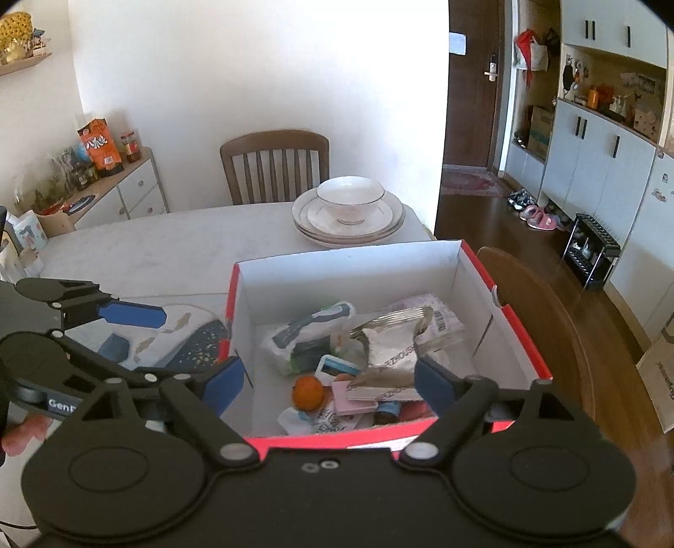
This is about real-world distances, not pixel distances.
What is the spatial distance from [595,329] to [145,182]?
2364 millimetres

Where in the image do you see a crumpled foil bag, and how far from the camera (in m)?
[392,346], 0.305 m

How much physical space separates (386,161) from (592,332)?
55.20 inches

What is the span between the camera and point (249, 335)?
368mm

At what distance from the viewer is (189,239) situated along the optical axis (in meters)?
0.611

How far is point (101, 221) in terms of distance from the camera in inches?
34.62

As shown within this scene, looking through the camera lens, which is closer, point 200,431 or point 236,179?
point 200,431

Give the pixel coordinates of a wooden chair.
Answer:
[274,165]

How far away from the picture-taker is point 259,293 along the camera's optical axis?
384mm

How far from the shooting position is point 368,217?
0.548 metres

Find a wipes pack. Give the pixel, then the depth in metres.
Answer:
(303, 333), 0.333 metres

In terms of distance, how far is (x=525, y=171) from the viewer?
2.283 metres

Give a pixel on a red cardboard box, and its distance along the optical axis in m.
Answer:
[350,270], 0.379 m

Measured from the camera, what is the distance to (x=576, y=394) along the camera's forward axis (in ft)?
0.916

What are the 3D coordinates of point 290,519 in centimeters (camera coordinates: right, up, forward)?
(-0.6, -3.7, 4.0)

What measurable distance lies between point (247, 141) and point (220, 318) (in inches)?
37.52

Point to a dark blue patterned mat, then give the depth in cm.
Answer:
(190, 342), 40.8 cm

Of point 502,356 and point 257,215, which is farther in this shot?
point 257,215

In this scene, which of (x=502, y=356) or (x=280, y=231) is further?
(x=280, y=231)

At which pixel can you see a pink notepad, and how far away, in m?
(350, 394), 0.307 m

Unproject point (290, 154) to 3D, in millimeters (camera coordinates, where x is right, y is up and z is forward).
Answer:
(-164, 540, 1195)

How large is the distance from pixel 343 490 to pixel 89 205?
116.6 centimetres

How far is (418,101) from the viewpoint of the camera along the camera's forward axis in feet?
3.517
